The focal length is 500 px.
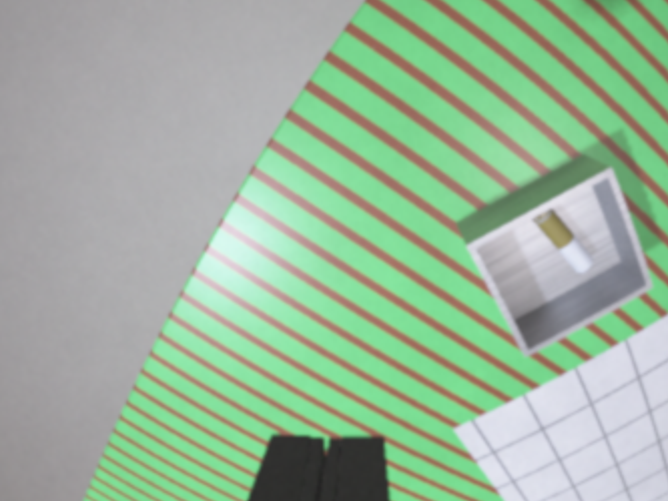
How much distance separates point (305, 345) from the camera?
343 millimetres

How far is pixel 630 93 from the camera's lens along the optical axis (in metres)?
0.261

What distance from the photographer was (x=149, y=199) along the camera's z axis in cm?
120.5

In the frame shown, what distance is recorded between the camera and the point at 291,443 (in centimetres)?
7.8

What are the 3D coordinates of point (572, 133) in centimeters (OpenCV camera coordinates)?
(14.4, -7.3, 27.5)

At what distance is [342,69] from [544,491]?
38.3cm

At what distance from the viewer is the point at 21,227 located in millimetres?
1269

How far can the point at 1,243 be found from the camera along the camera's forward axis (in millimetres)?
1296

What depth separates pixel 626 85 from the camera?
26.0 cm

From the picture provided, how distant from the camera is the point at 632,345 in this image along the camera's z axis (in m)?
0.323

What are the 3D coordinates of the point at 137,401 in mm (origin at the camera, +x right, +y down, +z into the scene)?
(-163, 123, 378)
